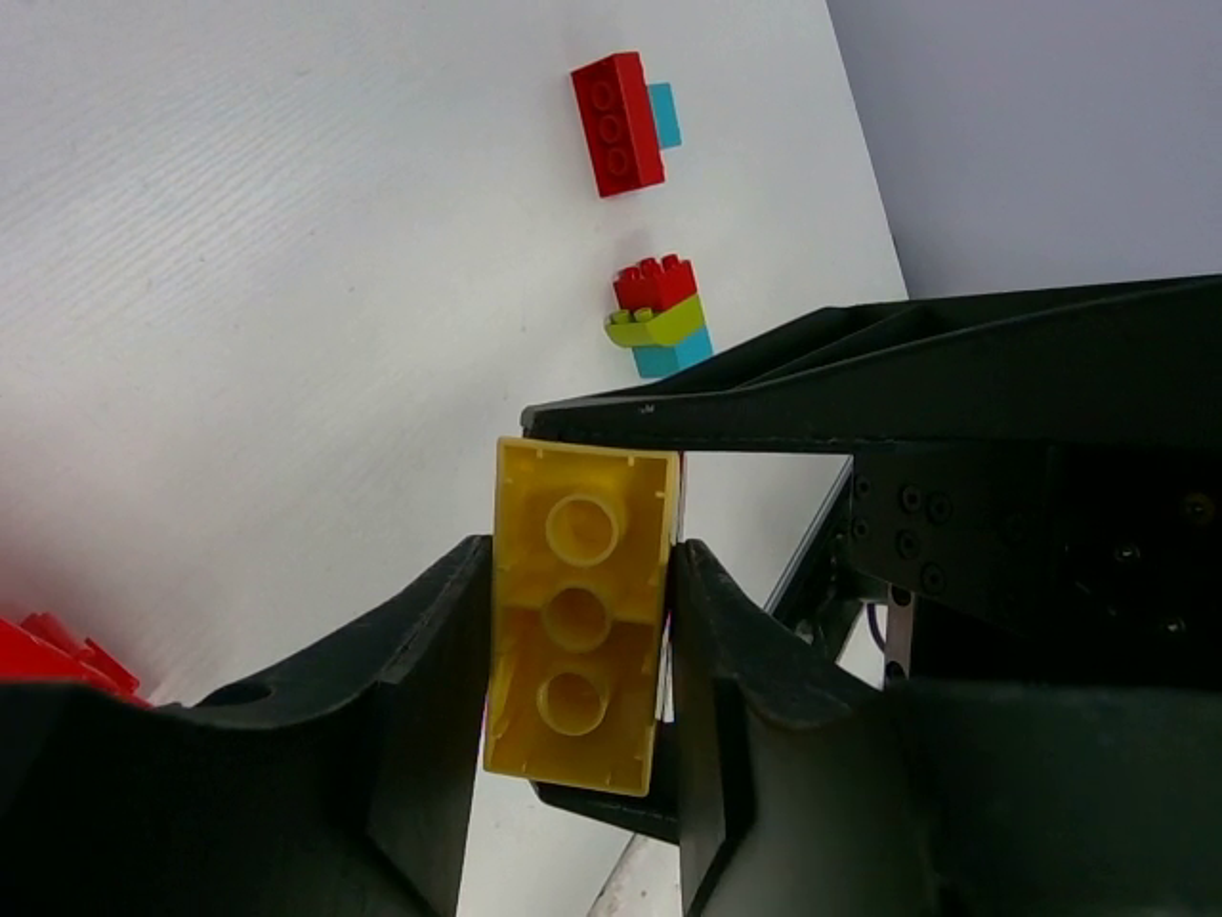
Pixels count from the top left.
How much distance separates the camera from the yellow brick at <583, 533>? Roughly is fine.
The yellow brick at <583, 533> sits about 0.13 m away.

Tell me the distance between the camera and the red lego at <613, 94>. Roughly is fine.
Close to 0.37 m.

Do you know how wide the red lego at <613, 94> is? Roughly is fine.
roughly 0.04 m

